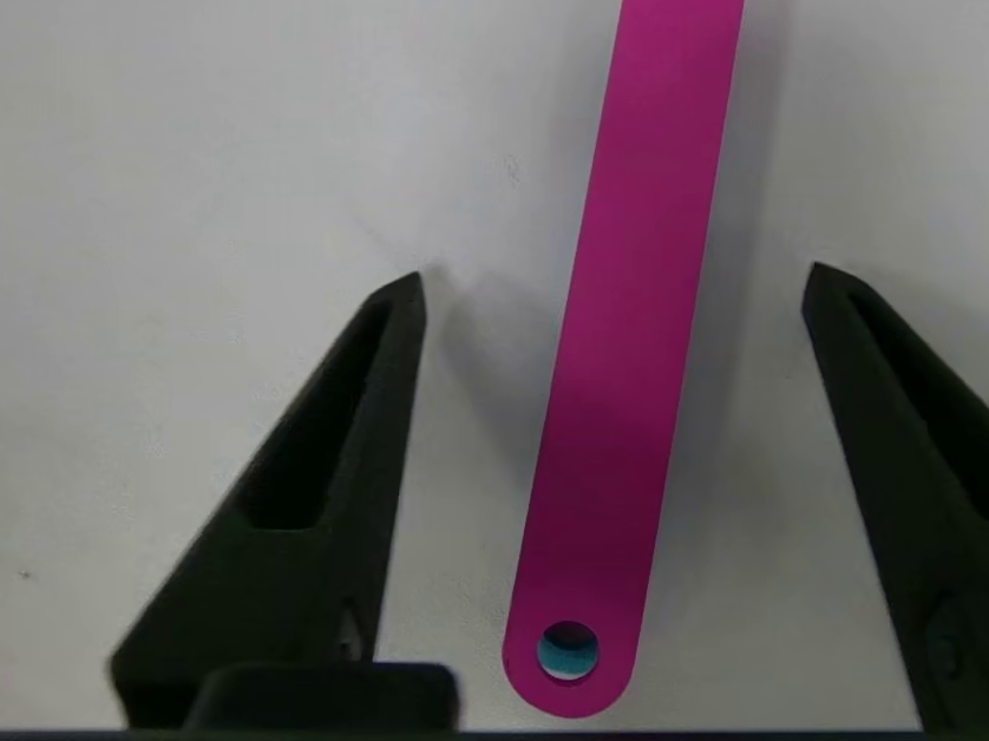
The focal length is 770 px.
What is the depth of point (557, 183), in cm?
13.8
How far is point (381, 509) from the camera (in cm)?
10.2
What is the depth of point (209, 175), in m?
0.14
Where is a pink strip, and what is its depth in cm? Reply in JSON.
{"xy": [626, 332], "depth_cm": 12.0}
